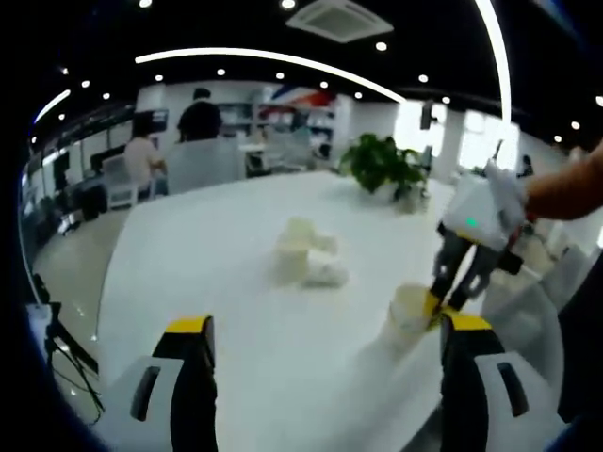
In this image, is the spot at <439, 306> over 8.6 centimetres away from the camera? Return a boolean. true
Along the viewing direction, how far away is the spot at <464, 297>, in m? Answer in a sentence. The spot at <464, 297> has a depth from the camera of 0.179 metres.
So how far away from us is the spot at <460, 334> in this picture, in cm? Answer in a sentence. The spot at <460, 334> sits 7.0 centimetres from the camera.
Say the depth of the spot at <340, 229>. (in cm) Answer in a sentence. The estimated depth of the spot at <340, 229> from the camera is 63.6 centimetres.
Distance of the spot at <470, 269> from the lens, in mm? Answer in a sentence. The spot at <470, 269> appears at a camera distance of 183 millimetres.
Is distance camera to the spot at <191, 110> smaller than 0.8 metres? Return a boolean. false
